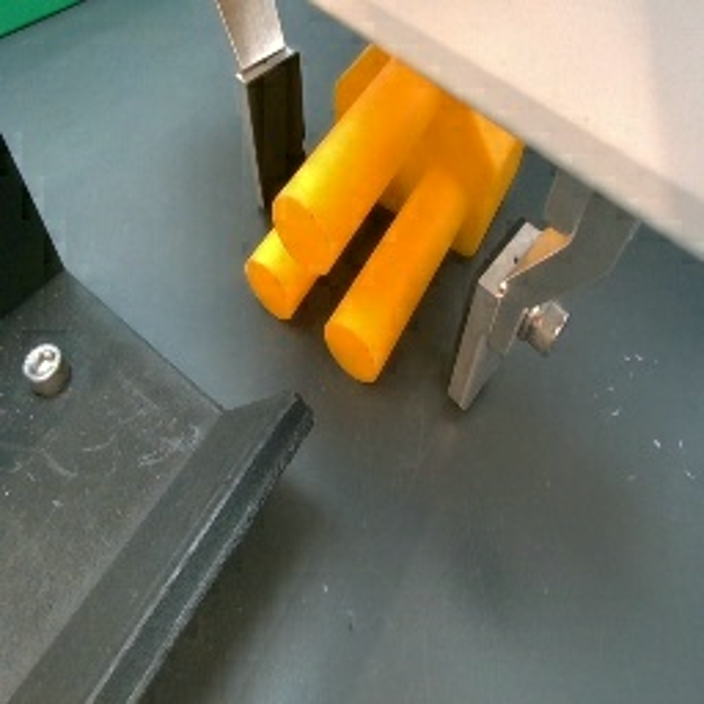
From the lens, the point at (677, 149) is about 2 in away.
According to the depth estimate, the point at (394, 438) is 5 in from the camera.
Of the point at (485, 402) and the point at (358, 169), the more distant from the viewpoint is the point at (485, 402).
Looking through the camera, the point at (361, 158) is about 4 in away.
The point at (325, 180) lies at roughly 4 in from the camera.
